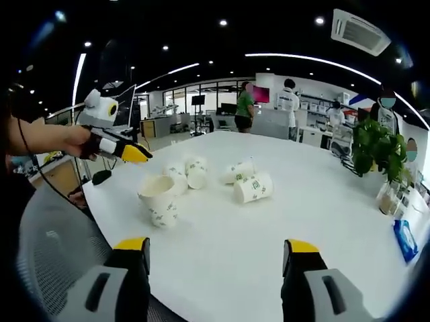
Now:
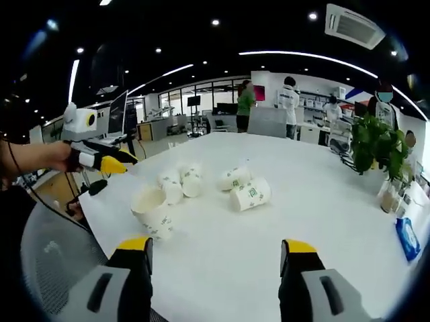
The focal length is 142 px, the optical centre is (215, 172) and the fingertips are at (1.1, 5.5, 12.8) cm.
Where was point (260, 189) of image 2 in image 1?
[263, 183]
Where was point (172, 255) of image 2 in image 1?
[175, 245]
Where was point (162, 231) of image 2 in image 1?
[167, 218]
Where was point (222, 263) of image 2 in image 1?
[226, 252]
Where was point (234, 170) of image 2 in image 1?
[239, 165]
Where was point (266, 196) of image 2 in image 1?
[268, 190]
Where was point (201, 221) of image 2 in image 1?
[205, 211]
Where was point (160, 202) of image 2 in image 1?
[168, 188]
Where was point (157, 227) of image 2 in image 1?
[162, 212]
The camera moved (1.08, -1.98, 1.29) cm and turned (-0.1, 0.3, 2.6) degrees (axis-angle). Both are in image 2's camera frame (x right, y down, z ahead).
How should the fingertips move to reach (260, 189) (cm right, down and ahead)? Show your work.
Same point in image 1: (263, 183)
Lens distortion: small
Corrected for the turn = (263, 183) rotated by (0.1, -0.3, -2.6) degrees = (263, 181)
Disparity in y = 181 - 189 = -8 px, too small to triangulate
Depth ≈ 30.3 cm
Right of the camera ≈ 10.0 cm
Down from the camera ≈ 3.9 cm
From the fingertips = (right, down, depth) - fingertips = (10.0, 3.9, 30.3) - (1.1, 5.5, 12.8) = (8.9, -1.6, 17.5) cm
Would the fingertips close on that exact spot? no
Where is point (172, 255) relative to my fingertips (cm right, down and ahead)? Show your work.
Same point in image 1: (175, 245)
Lens distortion: too large to triangulate
Depth ≈ 21.5 cm
Right of the camera ≈ -7.9 cm
Down from the camera ≈ 15.1 cm
From the fingertips = (right, down, depth) - fingertips = (-7.9, 15.1, 21.5) - (1.1, 5.5, 12.8) = (-9.0, 9.6, 8.7) cm
Would the fingertips close on that exact spot? no
